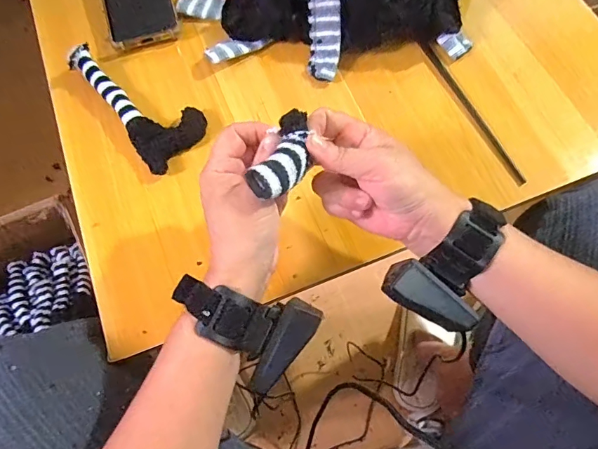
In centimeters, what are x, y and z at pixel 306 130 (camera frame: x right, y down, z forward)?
(0.5, -6.7, 30.6)

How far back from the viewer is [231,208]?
0.941 feet

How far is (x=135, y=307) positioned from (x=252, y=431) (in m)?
0.496

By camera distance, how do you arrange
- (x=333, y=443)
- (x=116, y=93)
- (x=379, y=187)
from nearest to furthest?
(x=379, y=187) < (x=116, y=93) < (x=333, y=443)

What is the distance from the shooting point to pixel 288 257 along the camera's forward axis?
391mm

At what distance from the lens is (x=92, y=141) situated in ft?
1.422

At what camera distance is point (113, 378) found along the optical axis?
1.141 ft

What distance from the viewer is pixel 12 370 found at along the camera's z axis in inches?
12.07

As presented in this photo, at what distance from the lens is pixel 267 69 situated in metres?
0.463

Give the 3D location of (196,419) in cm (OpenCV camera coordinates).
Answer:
(-6.5, 12.3, 27.1)

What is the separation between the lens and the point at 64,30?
481mm

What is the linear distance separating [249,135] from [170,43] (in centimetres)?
22.6

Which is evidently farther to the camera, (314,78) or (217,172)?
(314,78)

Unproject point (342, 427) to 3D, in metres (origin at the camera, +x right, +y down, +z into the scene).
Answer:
(0.079, 0.371, 0.783)

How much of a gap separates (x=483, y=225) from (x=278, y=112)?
23.8cm

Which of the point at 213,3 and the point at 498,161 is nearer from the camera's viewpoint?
the point at 498,161

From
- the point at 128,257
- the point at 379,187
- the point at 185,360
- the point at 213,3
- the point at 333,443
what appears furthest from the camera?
the point at 333,443

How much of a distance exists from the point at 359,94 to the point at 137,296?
0.297 m

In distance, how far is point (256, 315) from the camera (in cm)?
30.6

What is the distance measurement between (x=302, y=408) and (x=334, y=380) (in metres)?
0.078

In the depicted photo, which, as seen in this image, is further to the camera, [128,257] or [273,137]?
[128,257]

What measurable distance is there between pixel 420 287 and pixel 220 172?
0.168 m

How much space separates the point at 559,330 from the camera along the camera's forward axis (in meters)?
0.303
